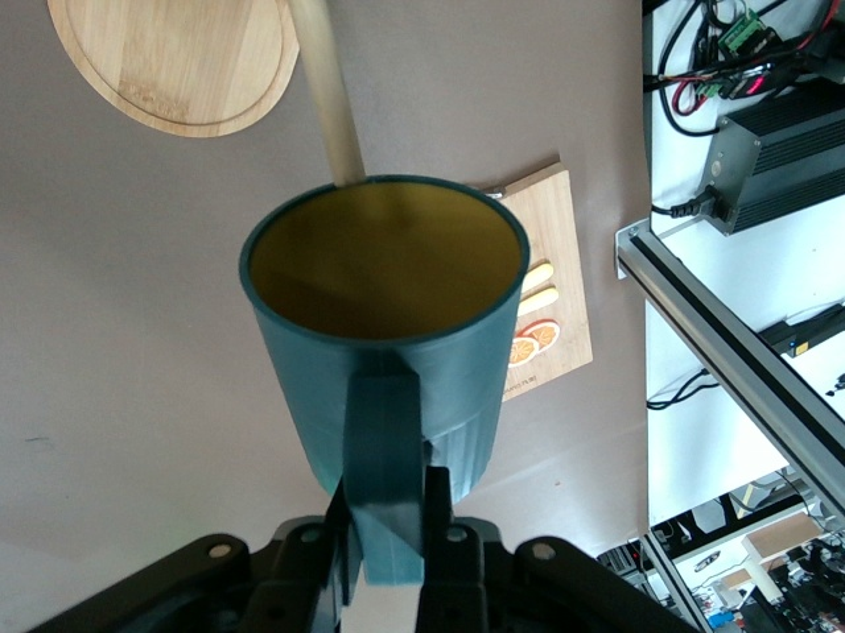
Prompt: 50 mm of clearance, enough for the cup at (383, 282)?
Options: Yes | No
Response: No

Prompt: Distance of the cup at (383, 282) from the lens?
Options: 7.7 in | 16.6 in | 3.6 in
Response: 7.7 in

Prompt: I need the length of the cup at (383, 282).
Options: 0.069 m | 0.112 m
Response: 0.112 m

